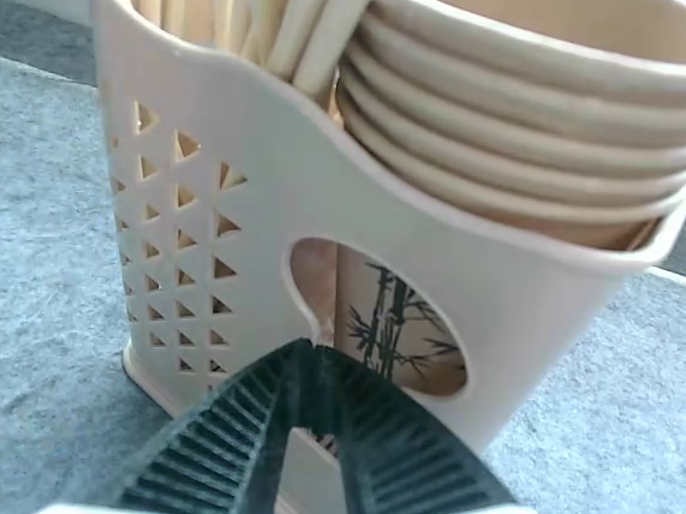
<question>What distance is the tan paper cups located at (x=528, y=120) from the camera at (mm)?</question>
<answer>77</answer>
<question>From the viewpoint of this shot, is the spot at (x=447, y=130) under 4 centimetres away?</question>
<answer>No</answer>
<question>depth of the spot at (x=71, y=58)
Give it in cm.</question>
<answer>41.2</answer>
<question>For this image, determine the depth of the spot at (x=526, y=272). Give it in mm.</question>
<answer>86</answer>
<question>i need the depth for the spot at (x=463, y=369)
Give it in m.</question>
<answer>0.114</answer>
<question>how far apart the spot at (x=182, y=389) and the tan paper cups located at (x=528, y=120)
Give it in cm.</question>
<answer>17.1</answer>
